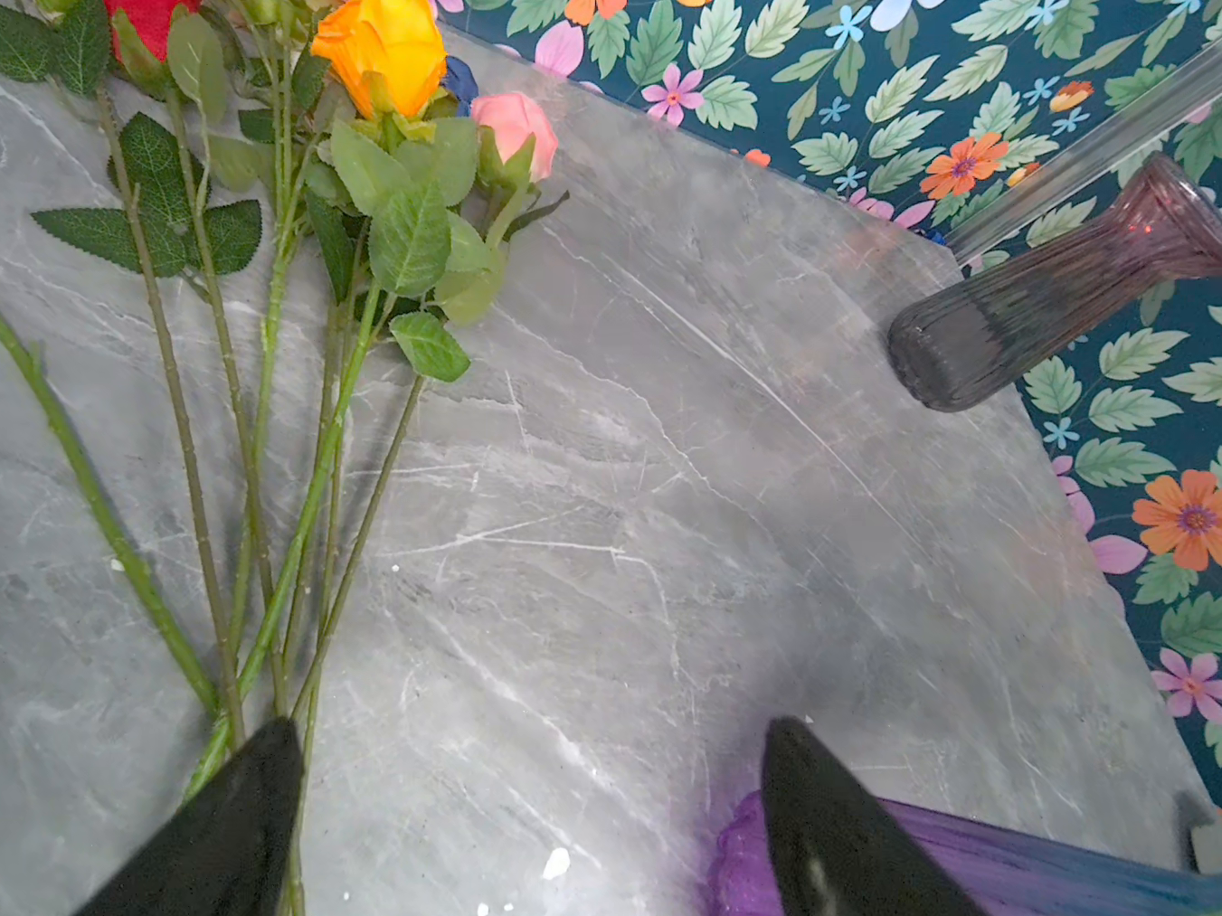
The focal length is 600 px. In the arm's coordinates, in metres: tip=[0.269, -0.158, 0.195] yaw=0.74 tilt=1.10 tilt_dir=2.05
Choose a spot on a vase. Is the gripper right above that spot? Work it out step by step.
Vase: pixel (1113, 881)
Spot straight below the gripper: (315, 802)
Gap right in the picture ~ 0.213 m
Gap up in the picture ~ -0.023 m
Picture right, in the arm's axes = (cos(yaw), sin(yaw)) = (cos(0.74), sin(0.74)) = (0.738, 0.674)
Picture up, in the arm's axes = (-sin(yaw), cos(yaw)) = (-0.674, 0.738)
Move = gap right * picture right + gap up * picture up = 0.213 * (0.738, 0.674) + (-0.023) * (-0.674, 0.738) = (0.173, 0.127) m
Target = tip + move = (0.269, -0.158) + (0.173, 0.127) = (0.442, -0.031) m
Distance to move = sqrt(0.173**2 + 0.127**2) = 0.215 m
Lined up (within 0.02 m)? 0.215 >= 0.02, so no
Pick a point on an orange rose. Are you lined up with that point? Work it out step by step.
Orange rose: pixel (381, 44)
Spot straight below the gripper: (315, 802)
Gap right in the picture ~ -0.042 m, ignoring height (the point only appears right of the landing spot because of the viewpoint)
Gap up in the picture ~ 0.297 m
Picture right, in the arm's axes = (cos(yaw), sin(yaw)) = (cos(0.74), sin(0.74)) = (0.738, 0.674)
Picture up, in the arm's axes = (-sin(yaw), cos(yaw)) = (-0.674, 0.738)
Move = gap right * picture right + gap up * picture up = -0.042 * (0.738, 0.674) + 0.297 * (-0.674, 0.738) = (-0.231, 0.191) m
Target = tip + move = (0.269, -0.158) + (-0.231, 0.191) = (0.038, 0.033) m
Distance to move = sqrt((-0.231)**2 + 0.191**2) = 0.300 m
Lined up (within 0.02 m)? 0.300 >= 0.02, so no
